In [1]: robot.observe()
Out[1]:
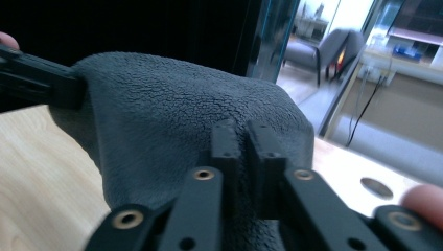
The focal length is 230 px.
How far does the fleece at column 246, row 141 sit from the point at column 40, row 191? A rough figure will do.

~29 centimeters

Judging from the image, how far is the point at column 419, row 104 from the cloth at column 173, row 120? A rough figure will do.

~161 centimeters

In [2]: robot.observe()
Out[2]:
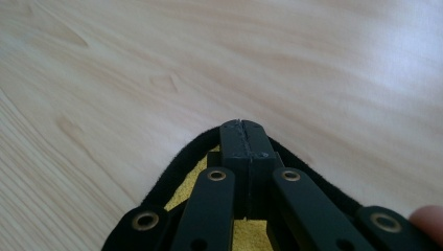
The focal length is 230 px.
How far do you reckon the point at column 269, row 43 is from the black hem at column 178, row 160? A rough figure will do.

~11 centimeters

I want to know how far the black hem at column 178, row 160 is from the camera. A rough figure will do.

~11 centimeters

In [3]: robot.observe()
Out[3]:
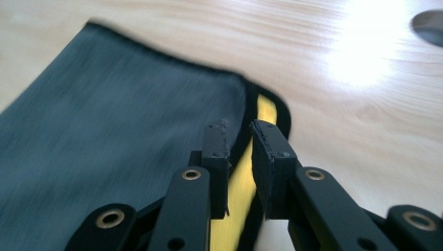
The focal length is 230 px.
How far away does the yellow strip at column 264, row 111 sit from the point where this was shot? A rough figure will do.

~16 centimeters

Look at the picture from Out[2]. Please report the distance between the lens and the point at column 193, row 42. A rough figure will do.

~17 centimeters

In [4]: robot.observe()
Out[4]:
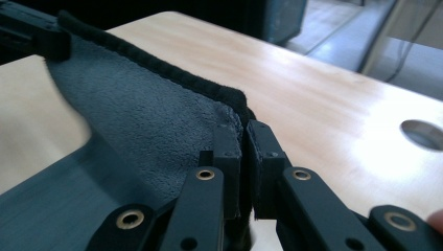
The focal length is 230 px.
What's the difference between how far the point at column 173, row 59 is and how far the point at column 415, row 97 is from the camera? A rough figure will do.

~8 centimeters

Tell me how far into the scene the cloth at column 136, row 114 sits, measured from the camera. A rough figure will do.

~14 centimeters

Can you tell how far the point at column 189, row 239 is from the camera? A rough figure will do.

~5 centimeters

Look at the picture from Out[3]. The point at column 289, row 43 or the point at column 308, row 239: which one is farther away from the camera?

the point at column 289, row 43

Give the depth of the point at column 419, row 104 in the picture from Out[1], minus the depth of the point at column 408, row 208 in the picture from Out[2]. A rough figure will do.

114 centimeters

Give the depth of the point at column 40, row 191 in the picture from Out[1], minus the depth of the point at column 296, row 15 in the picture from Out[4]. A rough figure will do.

-147 centimeters

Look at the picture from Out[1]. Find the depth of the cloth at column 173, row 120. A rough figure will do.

~11 centimeters

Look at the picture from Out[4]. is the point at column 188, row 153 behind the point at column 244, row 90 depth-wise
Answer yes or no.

no

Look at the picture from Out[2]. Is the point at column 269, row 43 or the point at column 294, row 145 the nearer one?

the point at column 294, row 145

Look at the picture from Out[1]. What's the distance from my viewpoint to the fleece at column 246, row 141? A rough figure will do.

~9 centimeters

